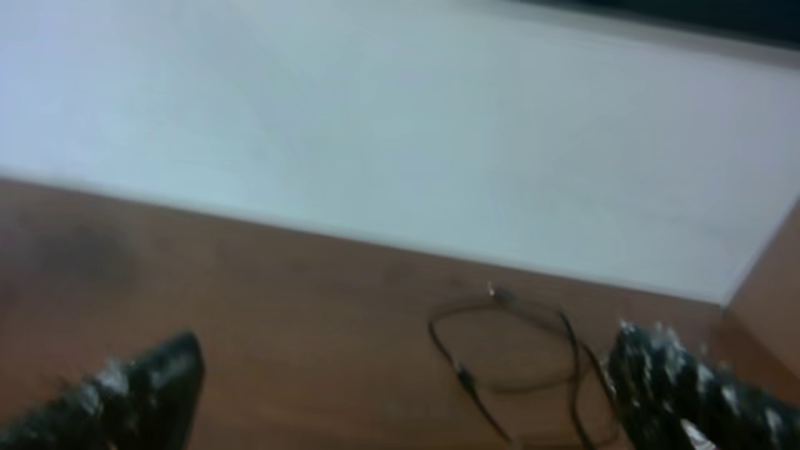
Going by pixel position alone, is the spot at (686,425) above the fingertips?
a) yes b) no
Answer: b
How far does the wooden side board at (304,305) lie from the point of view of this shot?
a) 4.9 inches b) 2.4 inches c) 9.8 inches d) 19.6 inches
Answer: d
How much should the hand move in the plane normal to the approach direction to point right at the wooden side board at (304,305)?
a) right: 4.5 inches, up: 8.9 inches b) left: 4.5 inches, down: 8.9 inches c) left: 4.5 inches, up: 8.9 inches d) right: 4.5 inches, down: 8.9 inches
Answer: b
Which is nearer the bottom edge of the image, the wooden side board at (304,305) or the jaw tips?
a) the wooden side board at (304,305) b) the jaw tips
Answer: b
